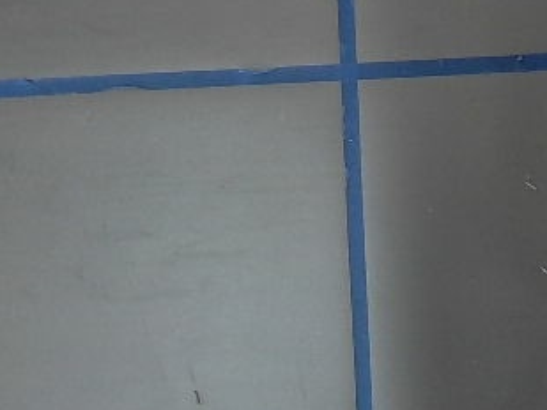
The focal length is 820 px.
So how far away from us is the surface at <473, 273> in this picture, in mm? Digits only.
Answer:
480
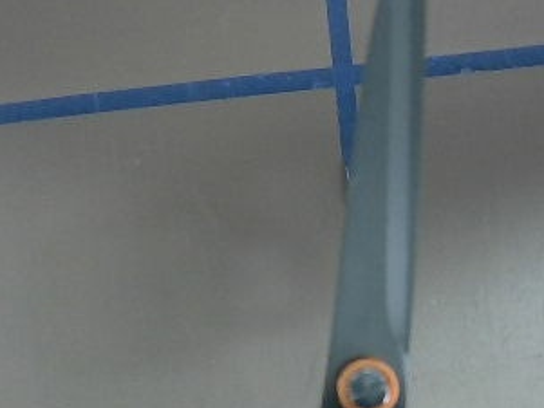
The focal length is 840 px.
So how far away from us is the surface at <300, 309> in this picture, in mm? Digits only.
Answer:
425
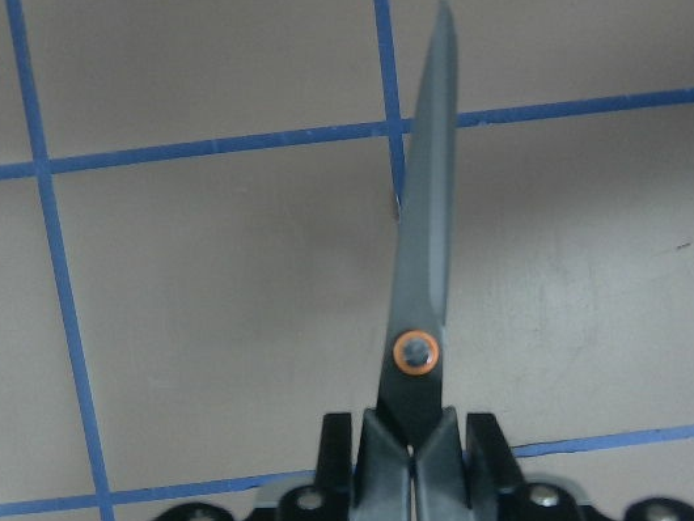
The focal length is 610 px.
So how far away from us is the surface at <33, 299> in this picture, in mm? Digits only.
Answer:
428
